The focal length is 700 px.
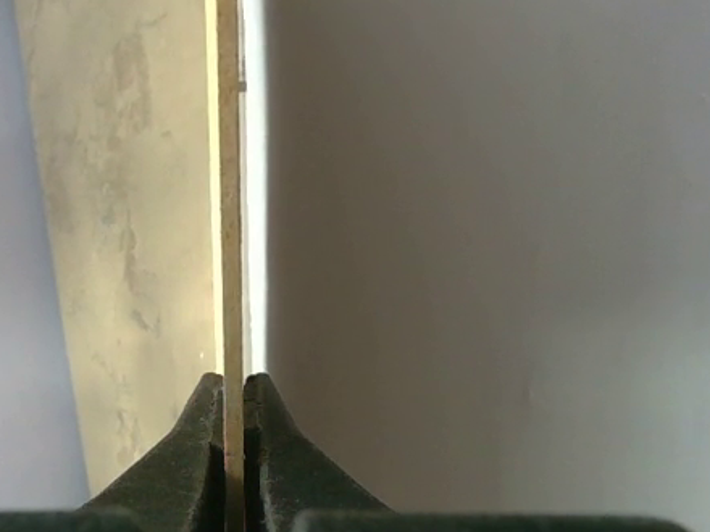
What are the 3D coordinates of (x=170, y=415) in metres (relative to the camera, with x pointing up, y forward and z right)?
(-0.124, 0.560, -0.154)

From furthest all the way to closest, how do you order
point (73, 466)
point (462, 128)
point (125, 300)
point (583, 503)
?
point (73, 466) > point (125, 300) > point (462, 128) > point (583, 503)

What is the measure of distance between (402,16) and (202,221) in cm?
22.2

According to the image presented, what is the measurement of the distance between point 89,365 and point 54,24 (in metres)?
0.364

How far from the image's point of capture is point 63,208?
0.750 meters

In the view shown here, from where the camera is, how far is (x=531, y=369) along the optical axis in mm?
264

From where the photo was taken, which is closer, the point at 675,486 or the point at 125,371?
the point at 675,486

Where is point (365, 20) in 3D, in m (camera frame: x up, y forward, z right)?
(0.106, 0.316, 0.003)

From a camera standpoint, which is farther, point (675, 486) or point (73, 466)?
point (73, 466)

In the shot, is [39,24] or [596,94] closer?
[596,94]

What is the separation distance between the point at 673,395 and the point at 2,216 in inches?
32.34

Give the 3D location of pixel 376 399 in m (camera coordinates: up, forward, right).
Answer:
(-0.064, 0.337, 0.009)

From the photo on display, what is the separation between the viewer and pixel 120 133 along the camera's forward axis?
580mm

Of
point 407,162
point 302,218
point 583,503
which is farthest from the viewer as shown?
point 302,218

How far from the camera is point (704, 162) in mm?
211

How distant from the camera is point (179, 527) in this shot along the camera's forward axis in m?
0.068

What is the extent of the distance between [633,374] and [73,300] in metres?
0.668

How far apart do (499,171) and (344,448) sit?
0.171m

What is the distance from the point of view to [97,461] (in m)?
0.771

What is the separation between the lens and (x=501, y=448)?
278 mm

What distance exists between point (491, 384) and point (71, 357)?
66.2 cm

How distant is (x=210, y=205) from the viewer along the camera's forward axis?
45.9cm

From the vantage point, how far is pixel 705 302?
0.214 meters
